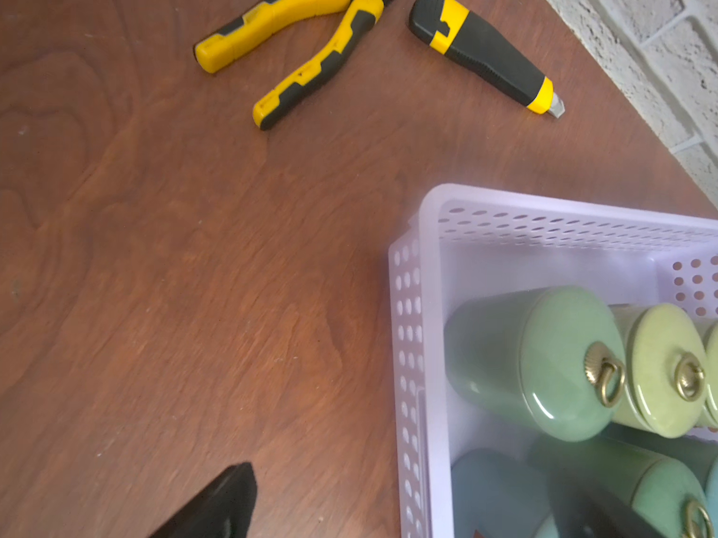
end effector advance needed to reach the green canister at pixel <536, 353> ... 7 cm.
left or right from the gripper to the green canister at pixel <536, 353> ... Right.
